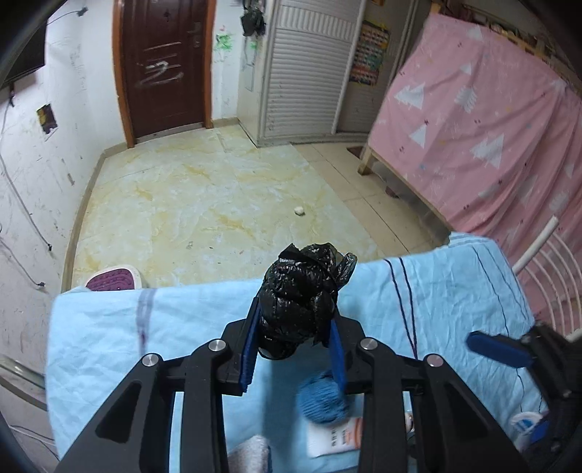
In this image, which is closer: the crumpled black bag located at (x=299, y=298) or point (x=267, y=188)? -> the crumpled black bag located at (x=299, y=298)
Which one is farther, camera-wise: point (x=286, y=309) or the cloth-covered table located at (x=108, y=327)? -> the cloth-covered table located at (x=108, y=327)
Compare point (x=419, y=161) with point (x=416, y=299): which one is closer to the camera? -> point (x=416, y=299)
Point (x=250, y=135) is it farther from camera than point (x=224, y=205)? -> yes
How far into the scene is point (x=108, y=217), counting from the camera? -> 1.095 meters
